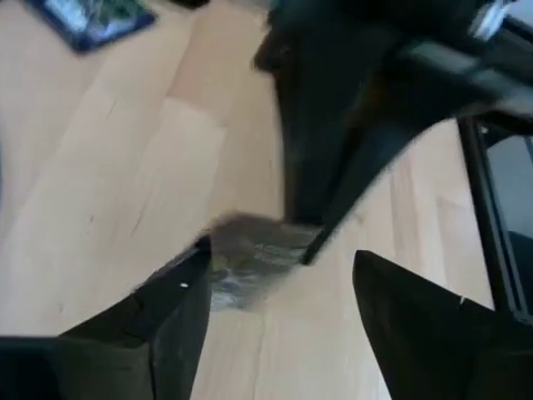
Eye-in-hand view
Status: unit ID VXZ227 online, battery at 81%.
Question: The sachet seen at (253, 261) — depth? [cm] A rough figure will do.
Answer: 12 centimeters

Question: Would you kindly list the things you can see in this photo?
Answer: I can see a light wooden surface, black gripper fingers, another dark gripper, a greyish shiny item, a blue item and a black-edged object.

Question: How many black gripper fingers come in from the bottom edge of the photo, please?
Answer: Two fingers

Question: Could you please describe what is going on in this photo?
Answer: A dark gripper, blurred by motion, is reaching down to a greyish, shiny item above a light wooden surface. Two black fingers, likely belonging to the gripper carrying the camera, come in from the bottom edge, and one is at the same item. A blue item lies near the top left, and a black-edged object is at the right.

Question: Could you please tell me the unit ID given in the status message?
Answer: VXZ227

